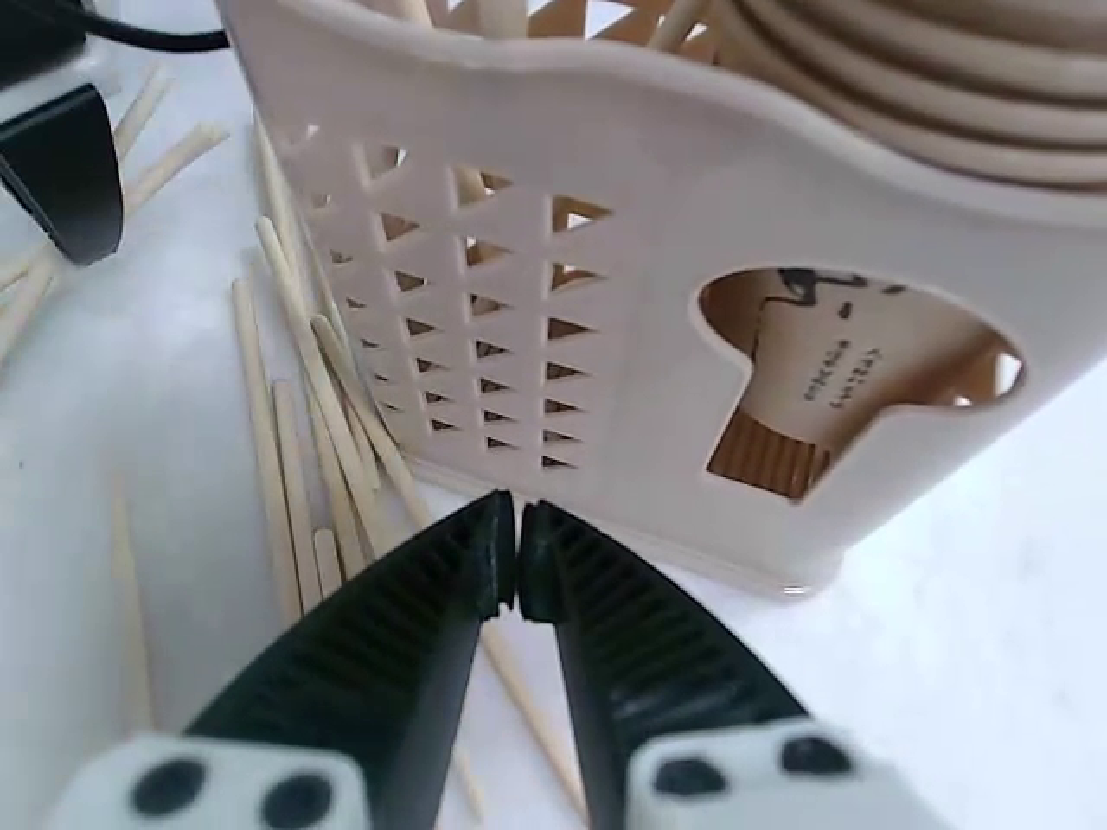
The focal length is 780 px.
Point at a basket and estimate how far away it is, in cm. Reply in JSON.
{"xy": [543, 358], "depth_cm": 16.0}
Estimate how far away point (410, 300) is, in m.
0.156
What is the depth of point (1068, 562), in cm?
22.8
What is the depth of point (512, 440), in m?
0.200
